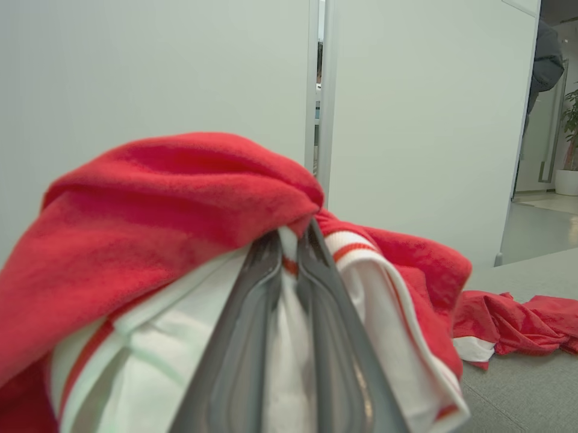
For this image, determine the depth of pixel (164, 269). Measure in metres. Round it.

0.07 m.

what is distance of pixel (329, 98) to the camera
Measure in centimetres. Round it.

79 cm.

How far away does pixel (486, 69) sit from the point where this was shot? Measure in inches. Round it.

41 in.

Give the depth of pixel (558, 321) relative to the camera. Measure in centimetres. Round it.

45 cm.

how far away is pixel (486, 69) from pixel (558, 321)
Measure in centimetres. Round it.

95 cm.

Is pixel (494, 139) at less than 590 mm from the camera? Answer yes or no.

No.

